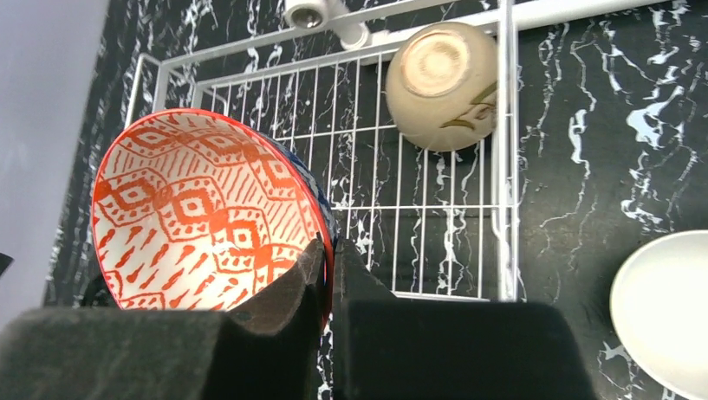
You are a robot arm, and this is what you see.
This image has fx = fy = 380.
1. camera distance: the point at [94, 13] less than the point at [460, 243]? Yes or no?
no
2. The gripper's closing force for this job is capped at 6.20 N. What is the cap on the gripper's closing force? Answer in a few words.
6.20 N
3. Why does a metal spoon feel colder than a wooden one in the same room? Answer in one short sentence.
Metal conducts heat away from your hand faster than wood does.
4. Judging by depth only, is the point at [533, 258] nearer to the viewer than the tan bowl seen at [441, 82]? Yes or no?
no
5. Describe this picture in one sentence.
A dark gripper holds a red and white patterned bowl near a white wire rack with a tan bowl in it, on a black surface with white marbling.
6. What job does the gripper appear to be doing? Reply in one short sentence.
It seems to be moving a patterned bowl to or from a wire rack.
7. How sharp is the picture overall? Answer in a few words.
Fairly clear, slightly soft in places
